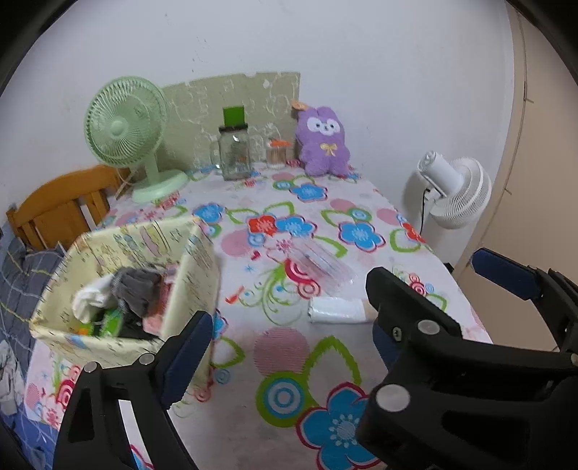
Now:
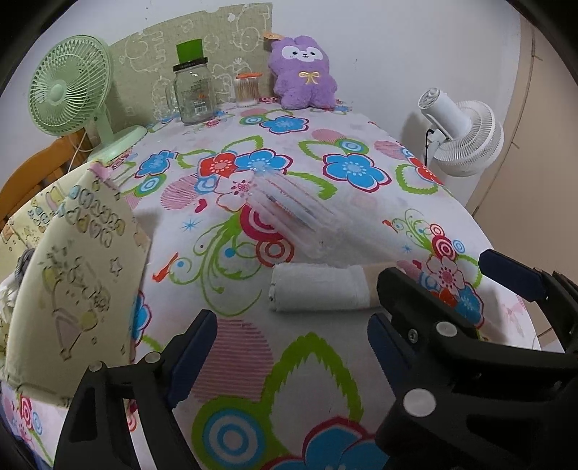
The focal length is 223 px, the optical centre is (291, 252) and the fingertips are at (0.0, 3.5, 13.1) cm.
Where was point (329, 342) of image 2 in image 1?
[341, 341]
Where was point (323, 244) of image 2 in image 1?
[339, 286]
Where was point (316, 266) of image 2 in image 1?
[336, 299]
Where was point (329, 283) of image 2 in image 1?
[344, 309]
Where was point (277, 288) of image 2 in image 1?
[313, 310]
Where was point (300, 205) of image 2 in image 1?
[324, 261]
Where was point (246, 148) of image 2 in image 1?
[282, 213]
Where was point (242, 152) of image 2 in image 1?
[279, 215]
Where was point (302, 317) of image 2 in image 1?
[327, 326]
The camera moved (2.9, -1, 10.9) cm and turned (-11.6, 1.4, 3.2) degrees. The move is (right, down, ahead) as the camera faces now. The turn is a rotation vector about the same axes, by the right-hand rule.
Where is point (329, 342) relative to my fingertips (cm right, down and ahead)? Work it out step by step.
In image 1: (341, 341)
Lens distortion: too large to triangulate
Depth ≈ 12.9 cm
Right of the camera ≈ 2.3 cm
Down from the camera ≈ 5.6 cm
From the fingertips = (right, down, depth) − fingertips = (2.3, 5.6, 12.9) − (0.0, 3.5, 13.1) = (2.3, 2.1, -0.2) cm
Between the fingers? no
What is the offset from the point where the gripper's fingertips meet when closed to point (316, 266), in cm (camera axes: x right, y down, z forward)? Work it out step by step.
In image 1: (336, 299)
Lens distortion: small
Without the rotation = (336, 299) rotated by (11.6, -1.4, -3.2) degrees = (331, 251)
Disparity in x = 331 − 316 = 15 px
Pixels from centre = 331 − 291 = 40 px
Depth = (focal length × move right − pixels from centre × move ahead) / disparity = (223 × 2.9 − 40 × 10.9) / 15 = (646.7 − 436) / 15 = 210.7 / 15 = 14.0 cm
Right of the camera = (x − centre x) × depth / focal length = (316 − 291) × 14.0 / 223 = 1.6 cm
Down from the camera = (y − centre y) × depth / focal length = (266 − 252) × 14.0 / 223 = 0.9 cm
From the fingertips = (right, down, depth) − fingertips = (1.6, 0.9, 14.0) − (0.0, 3.5, 13.1) = (1.6, -2.6, 0.9) cm
Between the fingers? no
